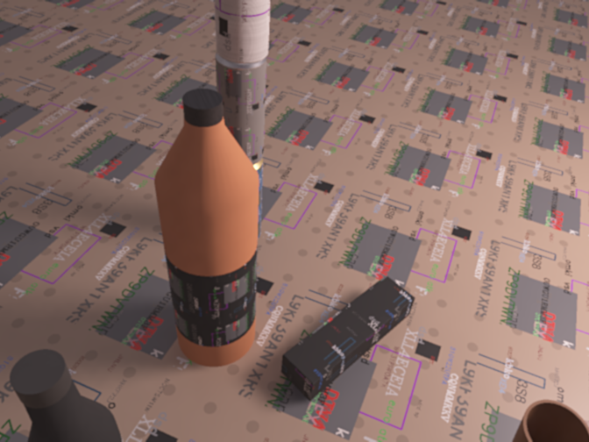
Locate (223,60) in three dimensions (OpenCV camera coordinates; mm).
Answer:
(-72, -163, 543)

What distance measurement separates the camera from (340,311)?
609 mm

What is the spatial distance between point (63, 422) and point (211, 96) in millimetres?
246

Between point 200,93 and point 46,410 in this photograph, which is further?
point 200,93

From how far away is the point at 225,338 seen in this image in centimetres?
55.5

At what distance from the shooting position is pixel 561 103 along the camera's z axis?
3.532 ft

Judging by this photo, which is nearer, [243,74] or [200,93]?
[200,93]

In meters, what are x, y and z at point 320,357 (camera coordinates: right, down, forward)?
(0.028, 0.146, 0.564)

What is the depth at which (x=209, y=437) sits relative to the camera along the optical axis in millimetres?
533

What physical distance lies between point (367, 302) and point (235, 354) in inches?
6.44

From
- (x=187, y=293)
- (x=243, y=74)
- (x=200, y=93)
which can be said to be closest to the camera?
(x=200, y=93)

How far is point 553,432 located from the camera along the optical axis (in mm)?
513

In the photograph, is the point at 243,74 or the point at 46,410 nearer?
the point at 46,410

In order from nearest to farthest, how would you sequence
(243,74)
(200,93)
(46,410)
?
(46,410), (200,93), (243,74)

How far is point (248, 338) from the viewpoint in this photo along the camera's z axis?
59.0 cm

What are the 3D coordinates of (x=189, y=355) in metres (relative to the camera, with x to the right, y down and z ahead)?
(-0.115, 0.148, 0.588)

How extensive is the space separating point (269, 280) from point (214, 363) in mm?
139

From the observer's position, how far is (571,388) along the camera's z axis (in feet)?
1.949

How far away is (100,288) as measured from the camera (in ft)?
2.158

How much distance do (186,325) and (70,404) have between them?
209 mm

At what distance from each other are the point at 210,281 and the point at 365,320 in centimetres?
20.4

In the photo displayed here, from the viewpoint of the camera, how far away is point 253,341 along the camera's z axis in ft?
2.021

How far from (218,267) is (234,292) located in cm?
4.5
